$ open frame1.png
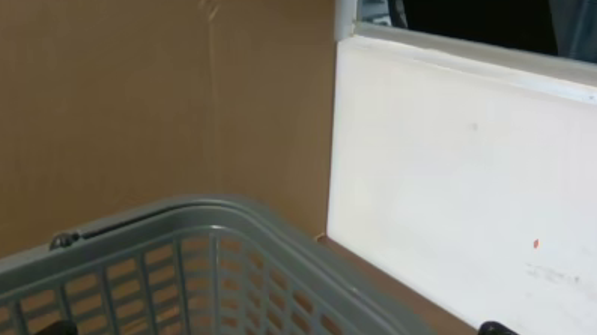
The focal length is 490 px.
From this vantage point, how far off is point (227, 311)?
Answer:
19.2 inches
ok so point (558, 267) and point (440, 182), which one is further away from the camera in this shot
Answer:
Point (440, 182)
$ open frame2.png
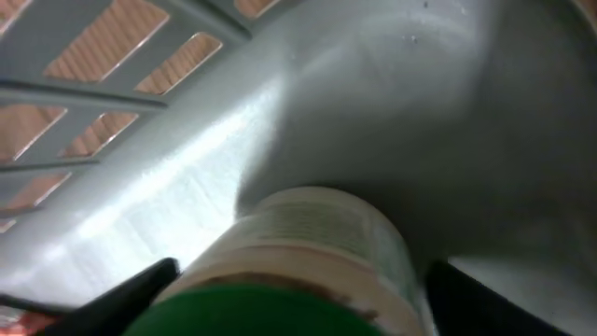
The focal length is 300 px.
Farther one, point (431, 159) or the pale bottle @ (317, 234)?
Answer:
Point (431, 159)
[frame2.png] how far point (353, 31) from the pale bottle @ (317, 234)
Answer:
2.6 inches
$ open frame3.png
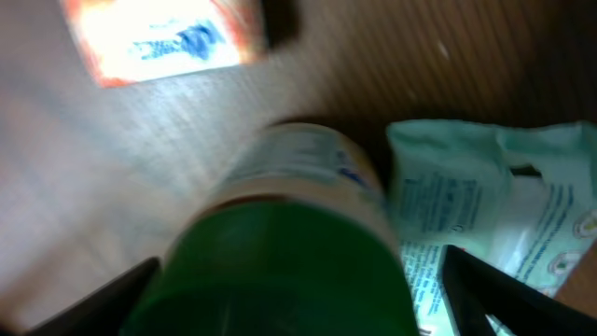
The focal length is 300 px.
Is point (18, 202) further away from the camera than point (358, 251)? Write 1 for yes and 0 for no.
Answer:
1
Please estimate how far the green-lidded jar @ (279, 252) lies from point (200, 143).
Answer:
3.5 inches
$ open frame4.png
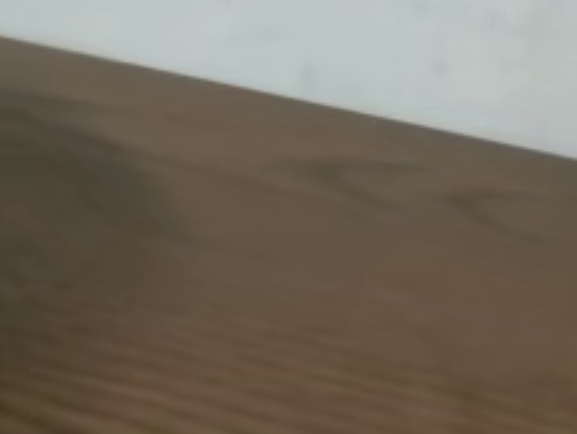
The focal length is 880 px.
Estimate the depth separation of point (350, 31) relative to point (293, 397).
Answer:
9.7 inches
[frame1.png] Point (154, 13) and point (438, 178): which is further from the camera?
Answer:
Point (438, 178)
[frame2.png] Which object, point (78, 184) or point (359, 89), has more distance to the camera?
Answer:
Point (78, 184)
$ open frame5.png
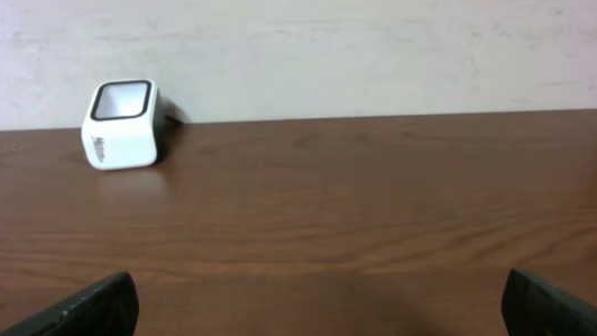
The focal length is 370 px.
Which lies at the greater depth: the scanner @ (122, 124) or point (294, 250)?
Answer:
The scanner @ (122, 124)
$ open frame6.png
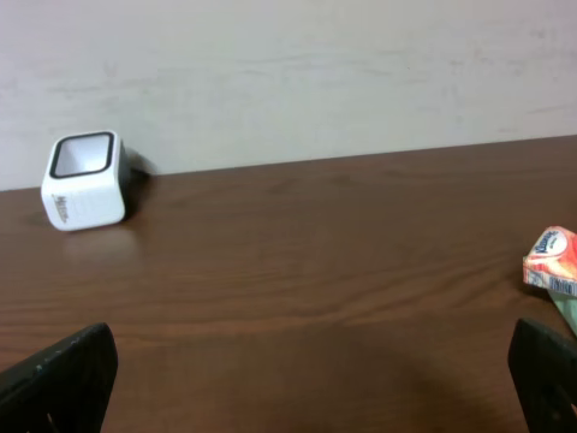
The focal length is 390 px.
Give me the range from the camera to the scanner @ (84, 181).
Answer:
18.8 inches
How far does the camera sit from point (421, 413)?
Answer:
9.9 inches
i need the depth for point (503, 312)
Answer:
12.4 inches
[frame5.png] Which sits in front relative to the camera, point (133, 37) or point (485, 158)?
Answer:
Point (485, 158)
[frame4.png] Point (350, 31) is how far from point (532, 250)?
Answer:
8.2 inches
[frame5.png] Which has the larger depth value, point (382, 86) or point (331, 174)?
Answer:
Point (382, 86)
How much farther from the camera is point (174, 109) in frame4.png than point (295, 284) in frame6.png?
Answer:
7.8 inches
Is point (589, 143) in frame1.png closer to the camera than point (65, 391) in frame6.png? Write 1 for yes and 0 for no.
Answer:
0
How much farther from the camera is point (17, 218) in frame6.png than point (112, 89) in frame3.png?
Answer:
16.8 inches
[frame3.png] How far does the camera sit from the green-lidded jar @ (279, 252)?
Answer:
2.4 inches
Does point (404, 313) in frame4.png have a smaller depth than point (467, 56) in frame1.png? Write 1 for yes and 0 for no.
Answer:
1
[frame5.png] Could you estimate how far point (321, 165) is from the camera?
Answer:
18.8 inches
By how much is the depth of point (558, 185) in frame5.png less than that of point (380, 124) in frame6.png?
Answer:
7.6 inches
